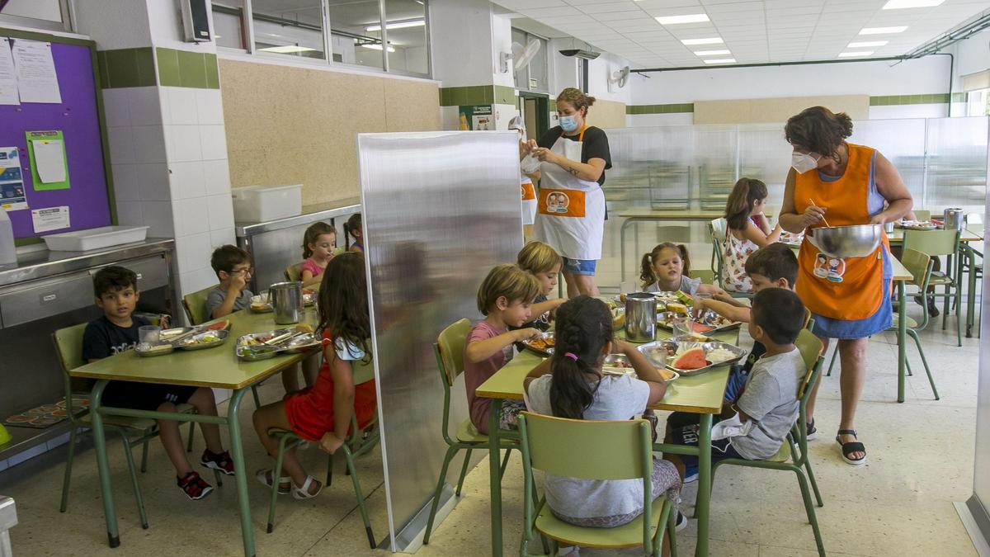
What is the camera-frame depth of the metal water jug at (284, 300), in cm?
316.8
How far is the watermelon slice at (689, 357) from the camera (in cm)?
236.9
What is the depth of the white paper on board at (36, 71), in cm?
372.1
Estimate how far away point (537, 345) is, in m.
2.639
